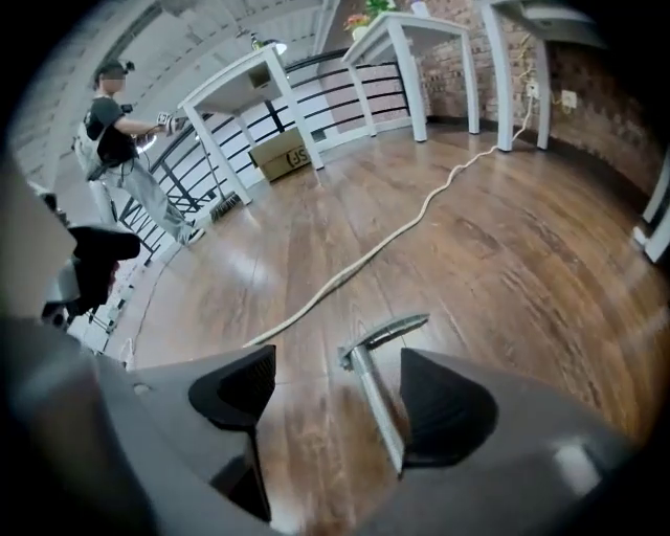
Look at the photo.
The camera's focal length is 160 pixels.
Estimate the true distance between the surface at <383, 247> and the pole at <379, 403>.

240 millimetres

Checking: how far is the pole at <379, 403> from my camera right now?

127 millimetres

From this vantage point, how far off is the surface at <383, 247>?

286 millimetres

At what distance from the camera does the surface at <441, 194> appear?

335 millimetres

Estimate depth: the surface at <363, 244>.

309 millimetres

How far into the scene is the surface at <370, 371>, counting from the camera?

151 millimetres

